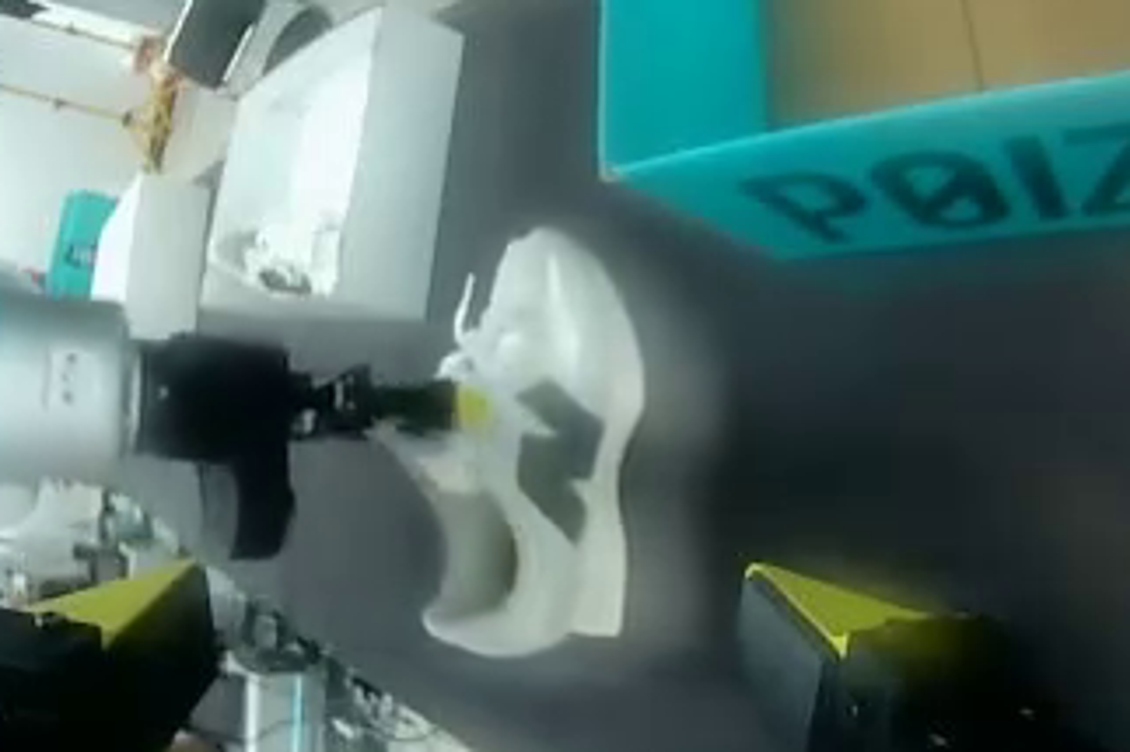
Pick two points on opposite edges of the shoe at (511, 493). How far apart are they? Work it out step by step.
Actual size ~ 28.2 cm
Opposite edges: (496, 656), (537, 231)
Apparent size = sqrt((537 - 496)**2 + (656 - 231)**2) = 427 px
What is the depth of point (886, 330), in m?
0.350
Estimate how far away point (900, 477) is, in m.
0.330
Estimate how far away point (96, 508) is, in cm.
392.3
